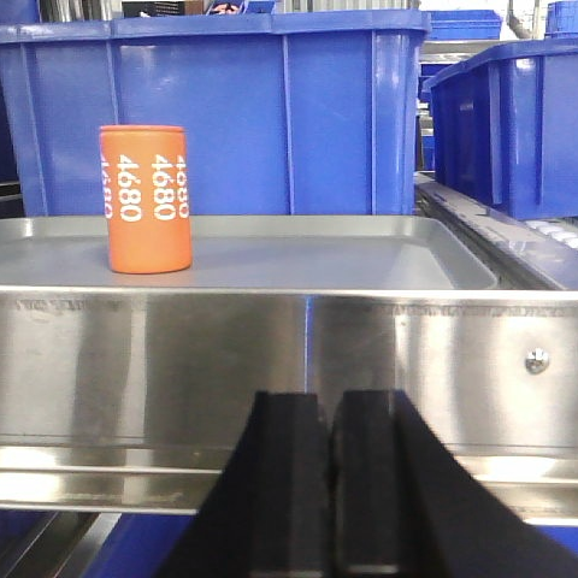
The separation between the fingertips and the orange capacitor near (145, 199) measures 239 mm.
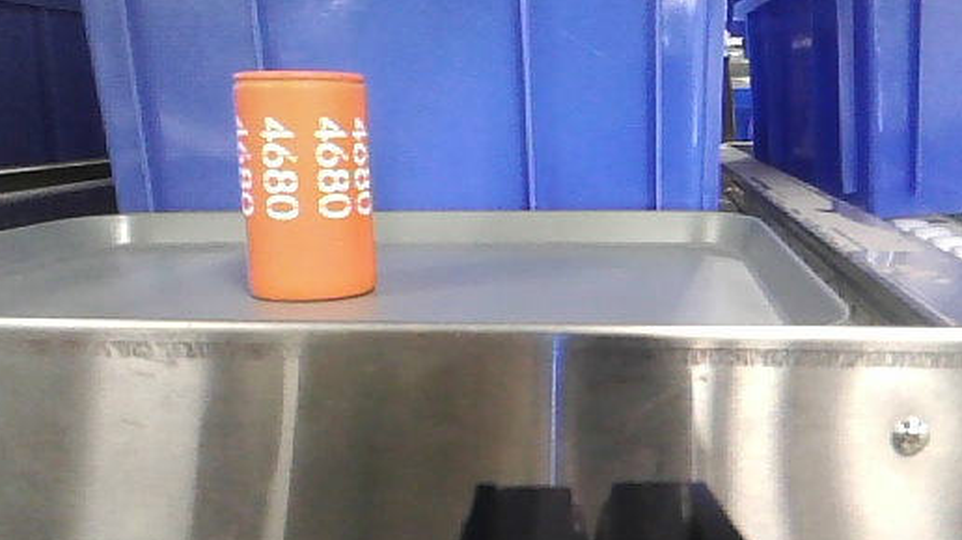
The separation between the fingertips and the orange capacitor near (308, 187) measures 239 mm.
